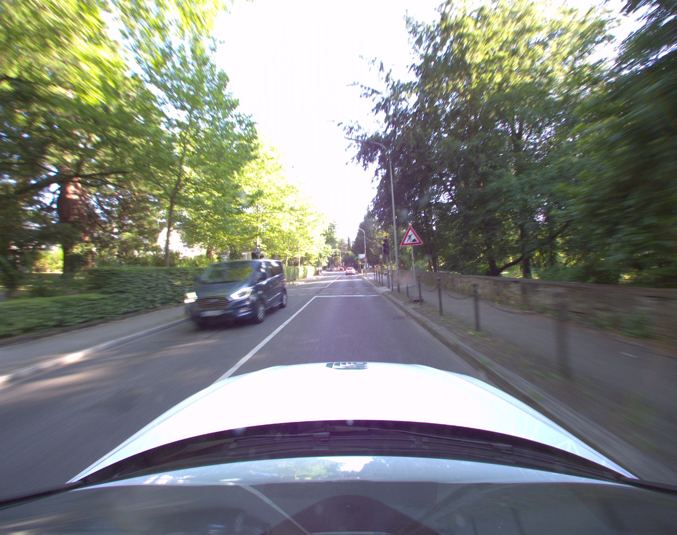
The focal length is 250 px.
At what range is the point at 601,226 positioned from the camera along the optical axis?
5886mm

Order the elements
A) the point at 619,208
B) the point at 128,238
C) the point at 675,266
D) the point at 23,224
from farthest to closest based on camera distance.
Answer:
the point at 128,238 > the point at 23,224 > the point at 619,208 > the point at 675,266

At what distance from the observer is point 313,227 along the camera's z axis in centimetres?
3920

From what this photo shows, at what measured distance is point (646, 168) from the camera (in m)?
4.48

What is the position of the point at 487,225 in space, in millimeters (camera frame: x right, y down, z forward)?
(6691, -1857, 11753)

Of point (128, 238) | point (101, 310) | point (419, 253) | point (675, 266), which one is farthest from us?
point (419, 253)

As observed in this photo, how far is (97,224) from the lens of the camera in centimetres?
2327

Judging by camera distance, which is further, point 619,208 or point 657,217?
point 619,208

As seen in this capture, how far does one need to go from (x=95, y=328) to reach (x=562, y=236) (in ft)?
54.8

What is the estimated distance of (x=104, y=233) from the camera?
847 inches

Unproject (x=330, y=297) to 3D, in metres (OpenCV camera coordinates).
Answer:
(-0.71, 1.66, 13.50)

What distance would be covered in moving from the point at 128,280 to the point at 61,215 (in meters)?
22.1

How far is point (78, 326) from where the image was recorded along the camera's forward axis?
7166mm

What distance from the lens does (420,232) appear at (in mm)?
22653

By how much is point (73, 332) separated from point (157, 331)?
2.04 meters

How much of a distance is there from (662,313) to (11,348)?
12370mm

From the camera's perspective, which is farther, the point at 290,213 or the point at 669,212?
the point at 290,213

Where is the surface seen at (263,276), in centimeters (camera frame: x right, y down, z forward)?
(-259, 33, 826)

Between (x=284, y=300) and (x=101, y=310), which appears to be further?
(x=284, y=300)

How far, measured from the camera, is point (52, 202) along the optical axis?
23897 millimetres

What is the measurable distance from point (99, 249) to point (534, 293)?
35196mm

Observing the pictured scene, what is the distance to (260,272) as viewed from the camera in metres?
8.26

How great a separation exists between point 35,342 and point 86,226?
20.9 meters
